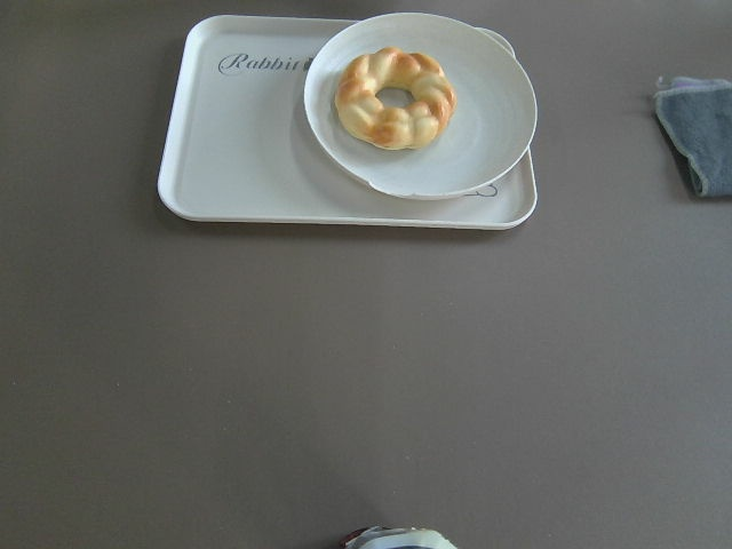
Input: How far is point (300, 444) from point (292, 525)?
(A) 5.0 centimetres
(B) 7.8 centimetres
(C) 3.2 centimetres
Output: A
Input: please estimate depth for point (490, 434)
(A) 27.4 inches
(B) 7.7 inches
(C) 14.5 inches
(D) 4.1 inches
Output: C
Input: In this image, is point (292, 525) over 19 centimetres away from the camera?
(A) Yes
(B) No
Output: A
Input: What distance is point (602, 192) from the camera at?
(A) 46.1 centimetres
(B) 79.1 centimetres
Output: A
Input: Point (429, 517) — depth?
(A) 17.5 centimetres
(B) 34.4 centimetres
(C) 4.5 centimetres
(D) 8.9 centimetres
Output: B
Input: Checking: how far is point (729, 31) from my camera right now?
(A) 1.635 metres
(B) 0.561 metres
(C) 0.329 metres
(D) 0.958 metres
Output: B
